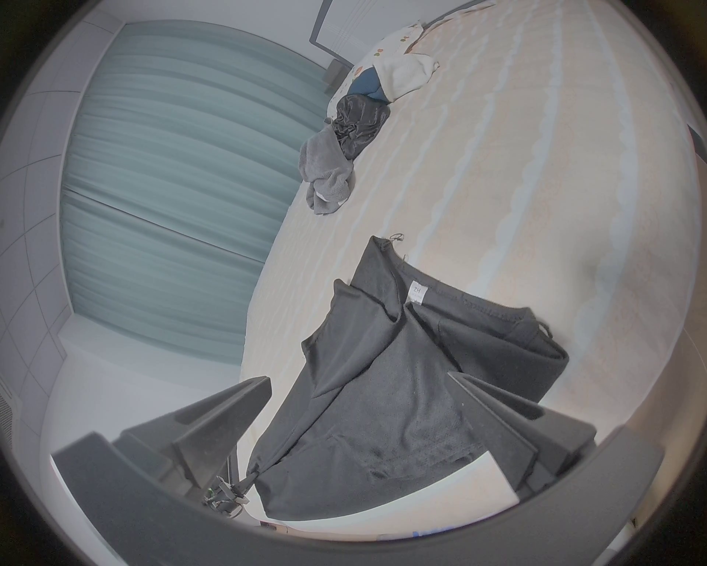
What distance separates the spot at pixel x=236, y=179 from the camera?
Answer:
120.9 centimetres
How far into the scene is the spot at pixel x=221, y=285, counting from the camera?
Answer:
160.2 centimetres
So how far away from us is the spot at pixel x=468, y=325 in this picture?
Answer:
12.2 centimetres
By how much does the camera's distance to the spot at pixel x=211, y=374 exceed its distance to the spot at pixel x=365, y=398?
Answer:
170.0 centimetres
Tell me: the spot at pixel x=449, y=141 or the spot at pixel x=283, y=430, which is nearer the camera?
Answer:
the spot at pixel x=449, y=141
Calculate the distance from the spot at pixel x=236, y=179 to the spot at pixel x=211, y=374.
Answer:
218.1 centimetres
